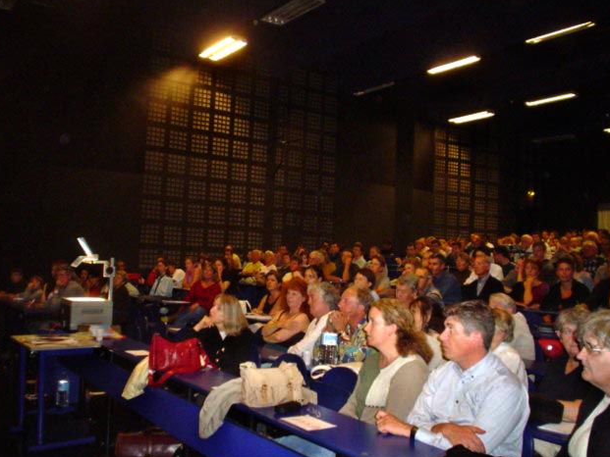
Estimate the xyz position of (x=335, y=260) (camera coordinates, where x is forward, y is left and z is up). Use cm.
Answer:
(1218, -65, -68)

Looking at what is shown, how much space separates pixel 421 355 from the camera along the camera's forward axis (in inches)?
121

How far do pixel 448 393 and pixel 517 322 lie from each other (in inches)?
108

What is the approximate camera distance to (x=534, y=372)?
4399 mm

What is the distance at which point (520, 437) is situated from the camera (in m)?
2.60

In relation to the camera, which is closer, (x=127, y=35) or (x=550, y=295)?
(x=550, y=295)

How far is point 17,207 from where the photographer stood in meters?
10.7

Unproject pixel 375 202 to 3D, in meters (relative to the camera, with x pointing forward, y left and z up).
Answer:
(15.30, -1.91, 0.70)

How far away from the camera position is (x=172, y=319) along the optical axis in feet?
28.4

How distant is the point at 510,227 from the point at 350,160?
6493 mm

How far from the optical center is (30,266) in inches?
424

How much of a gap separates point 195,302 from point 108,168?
14.6ft

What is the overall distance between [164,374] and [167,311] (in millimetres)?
5342

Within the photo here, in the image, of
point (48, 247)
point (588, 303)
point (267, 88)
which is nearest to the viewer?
point (588, 303)

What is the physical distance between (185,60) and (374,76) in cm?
419

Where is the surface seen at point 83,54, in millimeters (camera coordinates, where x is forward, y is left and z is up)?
(11359, 4433, 3497)

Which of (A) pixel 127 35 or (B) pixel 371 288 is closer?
(B) pixel 371 288

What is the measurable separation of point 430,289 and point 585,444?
4.94 meters

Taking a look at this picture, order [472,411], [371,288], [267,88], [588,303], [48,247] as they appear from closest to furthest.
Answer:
[472,411] < [588,303] < [371,288] < [48,247] < [267,88]

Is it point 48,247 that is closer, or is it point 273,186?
point 48,247

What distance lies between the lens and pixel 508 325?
12.9 feet

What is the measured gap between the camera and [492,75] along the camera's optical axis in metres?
11.7

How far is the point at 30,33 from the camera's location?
10.9m
